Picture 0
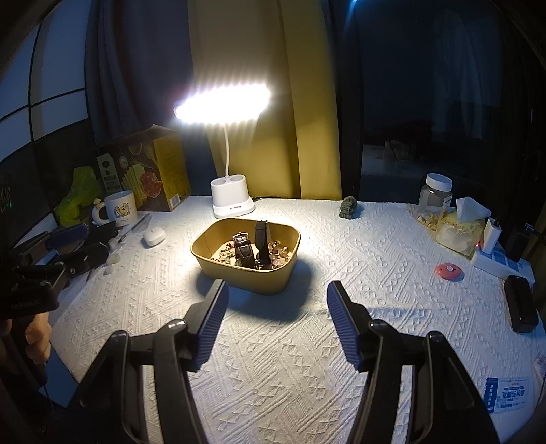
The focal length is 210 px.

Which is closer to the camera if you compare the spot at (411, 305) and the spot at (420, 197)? the spot at (411, 305)
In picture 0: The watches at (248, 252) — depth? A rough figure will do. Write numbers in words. twenty-nine centimetres
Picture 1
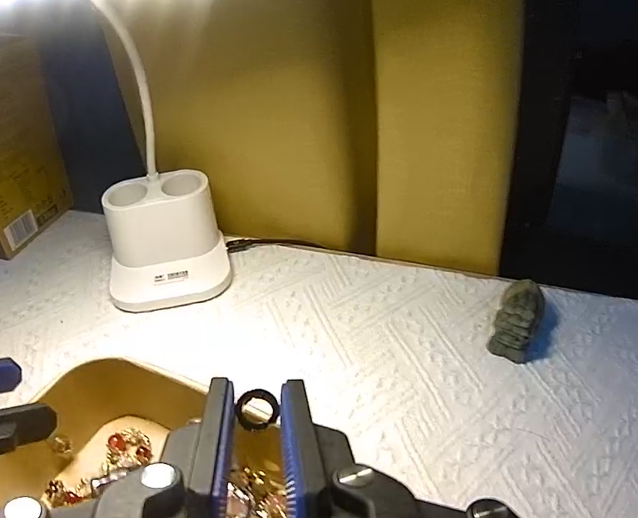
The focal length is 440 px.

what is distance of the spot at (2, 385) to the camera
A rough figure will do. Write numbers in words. seventeen centimetres
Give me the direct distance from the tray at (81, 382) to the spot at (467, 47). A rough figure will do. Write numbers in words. thirty centimetres
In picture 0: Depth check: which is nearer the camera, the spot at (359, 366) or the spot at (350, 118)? the spot at (359, 366)
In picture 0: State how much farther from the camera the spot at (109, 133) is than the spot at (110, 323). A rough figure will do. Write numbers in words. thirty centimetres
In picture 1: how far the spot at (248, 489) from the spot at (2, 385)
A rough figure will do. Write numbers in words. fourteen centimetres
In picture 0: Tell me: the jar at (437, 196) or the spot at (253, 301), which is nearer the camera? the spot at (253, 301)
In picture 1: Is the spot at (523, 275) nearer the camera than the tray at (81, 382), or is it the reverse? the tray at (81, 382)
